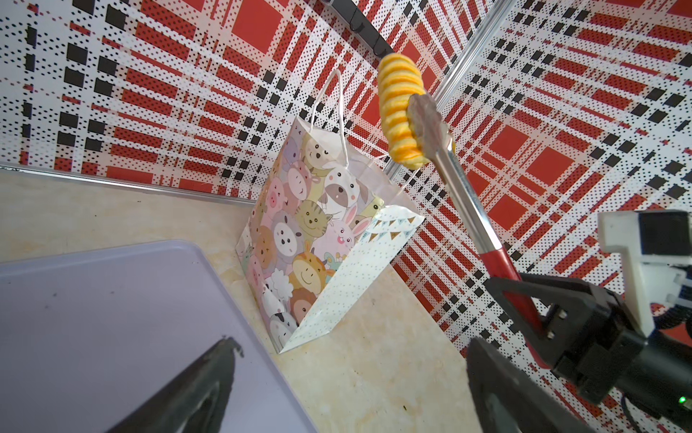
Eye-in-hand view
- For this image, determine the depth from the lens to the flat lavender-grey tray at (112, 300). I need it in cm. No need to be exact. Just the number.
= 29
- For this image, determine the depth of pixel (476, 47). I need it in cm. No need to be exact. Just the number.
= 73
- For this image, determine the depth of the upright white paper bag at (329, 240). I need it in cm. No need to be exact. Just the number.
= 31
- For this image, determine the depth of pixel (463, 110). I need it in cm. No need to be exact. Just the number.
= 76
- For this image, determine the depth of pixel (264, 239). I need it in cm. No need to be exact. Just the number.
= 38
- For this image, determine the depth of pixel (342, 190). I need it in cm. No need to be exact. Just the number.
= 30
